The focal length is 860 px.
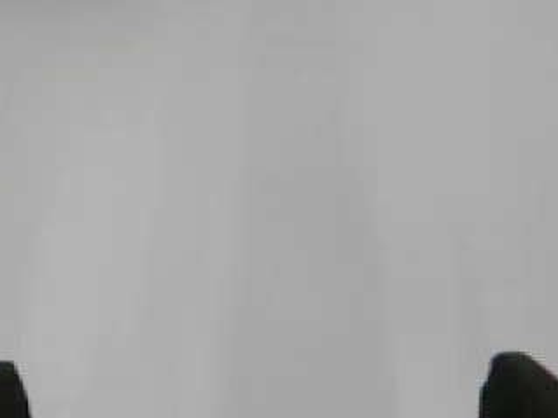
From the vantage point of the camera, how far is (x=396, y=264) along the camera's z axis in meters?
0.32

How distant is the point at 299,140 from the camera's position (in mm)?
357

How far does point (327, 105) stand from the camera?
369 millimetres

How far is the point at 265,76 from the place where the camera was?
0.38 meters

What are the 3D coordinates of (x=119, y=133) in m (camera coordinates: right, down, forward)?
(-0.066, -0.031, 0.358)

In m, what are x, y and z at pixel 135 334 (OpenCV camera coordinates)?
(-0.051, 0.045, 0.302)

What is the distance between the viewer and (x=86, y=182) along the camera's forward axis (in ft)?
1.12

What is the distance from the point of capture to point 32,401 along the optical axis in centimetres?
28.6

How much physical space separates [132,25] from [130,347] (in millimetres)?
166

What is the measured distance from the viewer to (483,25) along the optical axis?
15.71 inches

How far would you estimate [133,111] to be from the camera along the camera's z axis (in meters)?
0.37

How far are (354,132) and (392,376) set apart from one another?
11.2 cm

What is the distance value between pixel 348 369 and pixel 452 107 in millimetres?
133

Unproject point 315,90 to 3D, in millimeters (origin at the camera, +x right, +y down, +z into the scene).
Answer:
(16, -51, 374)

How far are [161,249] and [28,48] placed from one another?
0.421ft

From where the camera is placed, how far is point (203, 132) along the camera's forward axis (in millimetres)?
359

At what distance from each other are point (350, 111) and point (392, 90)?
0.89 inches

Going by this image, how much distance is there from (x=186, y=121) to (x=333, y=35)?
0.271 ft
